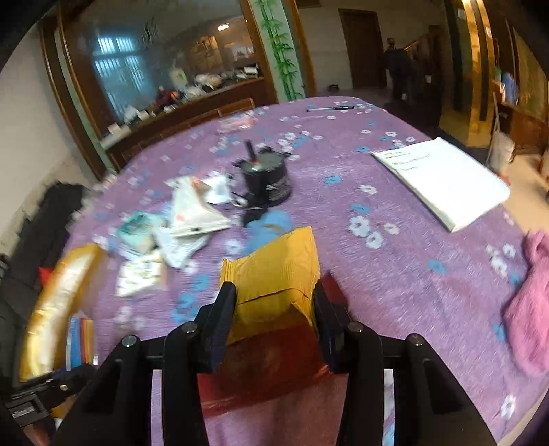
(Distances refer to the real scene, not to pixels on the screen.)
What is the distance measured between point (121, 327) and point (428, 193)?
0.407m

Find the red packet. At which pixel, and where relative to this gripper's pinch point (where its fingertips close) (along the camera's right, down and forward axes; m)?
(271,360), offset (-0.001, 0.051, -0.003)

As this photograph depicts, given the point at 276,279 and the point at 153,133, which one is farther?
the point at 153,133

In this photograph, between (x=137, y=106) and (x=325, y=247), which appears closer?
(x=325, y=247)

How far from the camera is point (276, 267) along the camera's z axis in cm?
11.1

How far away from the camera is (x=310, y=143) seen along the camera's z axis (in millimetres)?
372

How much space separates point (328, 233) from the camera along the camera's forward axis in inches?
8.48

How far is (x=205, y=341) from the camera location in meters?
0.070

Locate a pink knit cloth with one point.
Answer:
(528, 309)

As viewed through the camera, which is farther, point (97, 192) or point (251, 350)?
point (97, 192)

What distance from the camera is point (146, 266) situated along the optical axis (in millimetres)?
214

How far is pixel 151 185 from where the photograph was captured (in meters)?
0.432

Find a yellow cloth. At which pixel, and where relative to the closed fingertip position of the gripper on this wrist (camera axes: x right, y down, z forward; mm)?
(275, 264), offset (1, -19, -15)

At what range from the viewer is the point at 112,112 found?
103.7 centimetres

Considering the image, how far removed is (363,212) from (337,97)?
593 mm

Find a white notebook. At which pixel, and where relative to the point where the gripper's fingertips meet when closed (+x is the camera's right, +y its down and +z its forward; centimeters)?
(443, 178), offset (23.5, -11.1, 8.6)

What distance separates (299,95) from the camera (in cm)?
114.7

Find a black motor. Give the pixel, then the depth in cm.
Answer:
(266, 178), 24.1 cm

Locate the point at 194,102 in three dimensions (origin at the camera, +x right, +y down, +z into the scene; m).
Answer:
(-0.439, -0.735, 0.971)

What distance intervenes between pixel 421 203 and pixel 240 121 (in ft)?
1.637

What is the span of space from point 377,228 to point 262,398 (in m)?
0.190

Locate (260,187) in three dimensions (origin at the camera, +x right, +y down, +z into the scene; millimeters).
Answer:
(-14, -53, 249)
